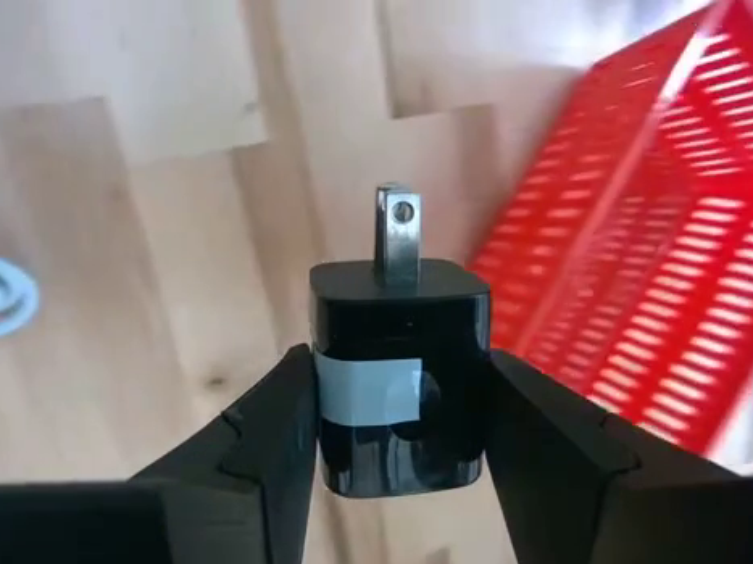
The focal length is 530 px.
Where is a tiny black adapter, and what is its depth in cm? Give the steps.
Position in the image: (399, 379)
Endpoints: (396, 184), (406, 491)
Apparent size = sqrt((406 - 396)^2 + (491 - 184)^2) = 307 px
Physical size: about 5.6 cm
Depth = focal length * physical size / apparent size = 530 * 5.6 / 307 = 9.7 cm
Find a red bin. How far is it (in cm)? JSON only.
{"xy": [668, 242], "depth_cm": 24.4}
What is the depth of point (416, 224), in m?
0.095
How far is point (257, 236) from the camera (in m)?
0.175
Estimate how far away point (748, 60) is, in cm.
17.4
